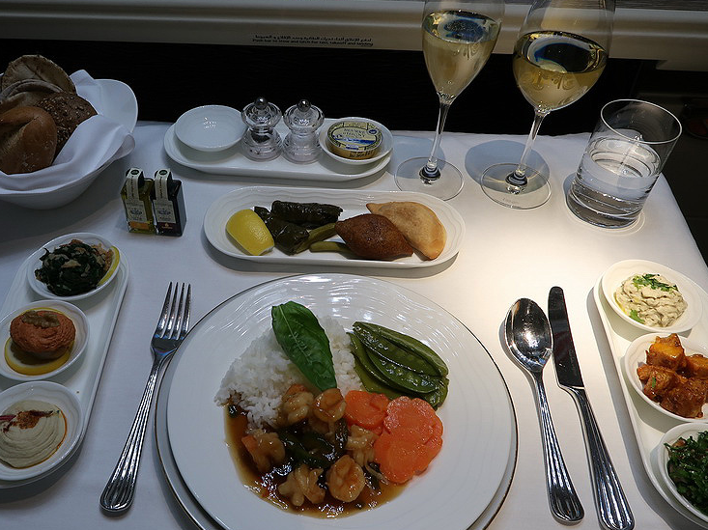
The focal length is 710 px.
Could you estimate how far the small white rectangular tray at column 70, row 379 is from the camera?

0.563 metres.

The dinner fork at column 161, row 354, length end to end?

0.184 metres.

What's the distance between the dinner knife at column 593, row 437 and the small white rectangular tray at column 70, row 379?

0.400 metres.

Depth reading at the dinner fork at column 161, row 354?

0.573 metres.

